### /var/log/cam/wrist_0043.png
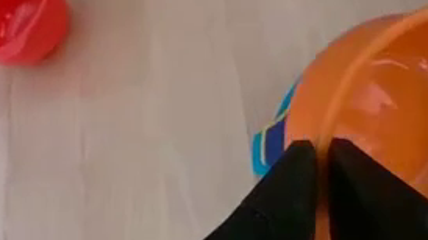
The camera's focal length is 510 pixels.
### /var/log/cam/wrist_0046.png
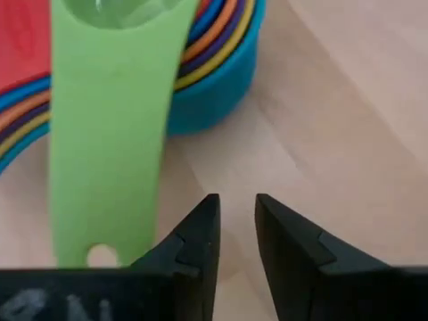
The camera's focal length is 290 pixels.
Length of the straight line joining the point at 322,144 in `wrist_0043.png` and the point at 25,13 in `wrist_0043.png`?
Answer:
261 millimetres
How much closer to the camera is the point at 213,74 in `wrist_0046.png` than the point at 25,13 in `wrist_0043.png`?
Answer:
214 millimetres
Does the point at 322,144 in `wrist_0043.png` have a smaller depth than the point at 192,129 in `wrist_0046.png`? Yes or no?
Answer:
Yes
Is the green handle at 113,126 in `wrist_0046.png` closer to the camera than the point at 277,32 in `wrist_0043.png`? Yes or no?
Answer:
Yes
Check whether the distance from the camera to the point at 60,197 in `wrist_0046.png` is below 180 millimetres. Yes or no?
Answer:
Yes
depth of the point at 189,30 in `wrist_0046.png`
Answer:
85 millimetres
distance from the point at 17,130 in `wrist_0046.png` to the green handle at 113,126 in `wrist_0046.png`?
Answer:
50 millimetres
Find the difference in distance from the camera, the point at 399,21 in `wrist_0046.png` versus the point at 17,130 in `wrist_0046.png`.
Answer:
45 millimetres
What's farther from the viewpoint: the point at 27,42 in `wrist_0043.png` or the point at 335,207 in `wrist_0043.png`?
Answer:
The point at 27,42 in `wrist_0043.png`
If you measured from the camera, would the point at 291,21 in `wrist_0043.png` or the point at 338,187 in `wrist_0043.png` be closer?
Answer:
The point at 338,187 in `wrist_0043.png`
